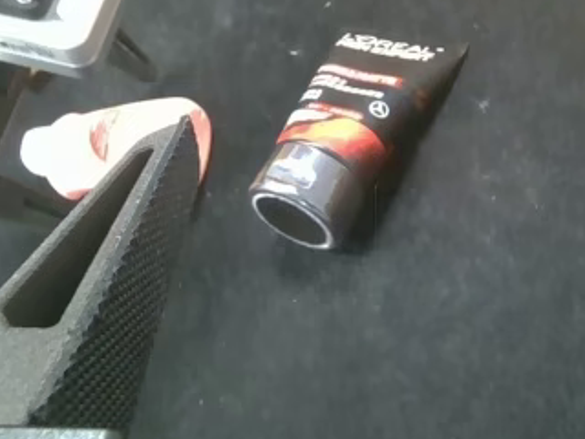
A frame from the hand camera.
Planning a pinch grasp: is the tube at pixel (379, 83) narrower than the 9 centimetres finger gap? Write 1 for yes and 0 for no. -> 1
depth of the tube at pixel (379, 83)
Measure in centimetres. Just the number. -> 29
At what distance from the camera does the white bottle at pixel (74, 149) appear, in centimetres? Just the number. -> 33
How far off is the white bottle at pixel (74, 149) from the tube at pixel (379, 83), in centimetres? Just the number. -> 18
